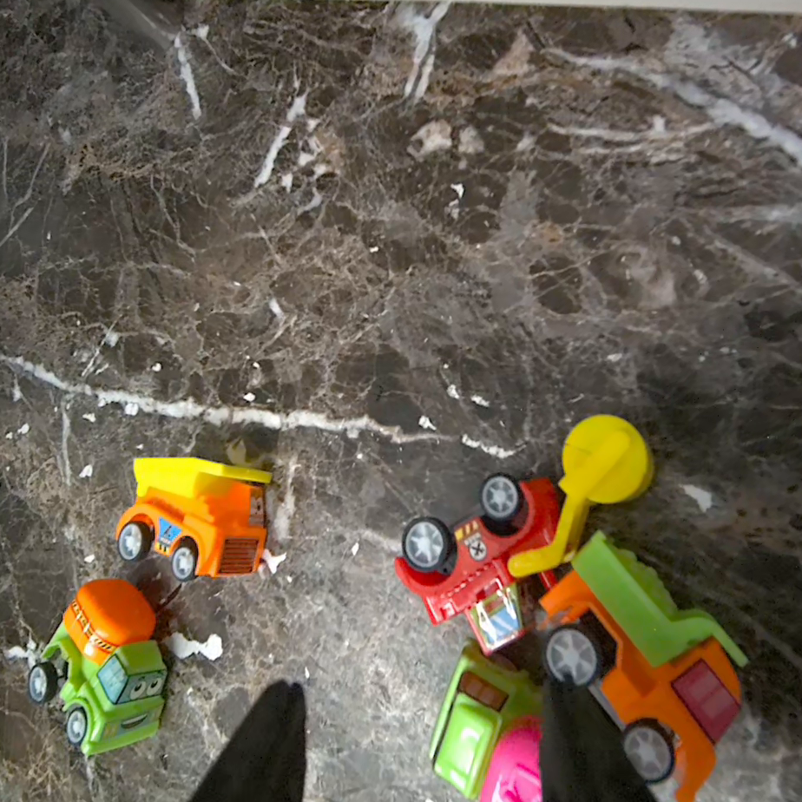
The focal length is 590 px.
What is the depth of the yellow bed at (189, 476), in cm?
20.7
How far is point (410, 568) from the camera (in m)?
0.155
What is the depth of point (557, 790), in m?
0.081
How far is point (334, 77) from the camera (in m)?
0.232
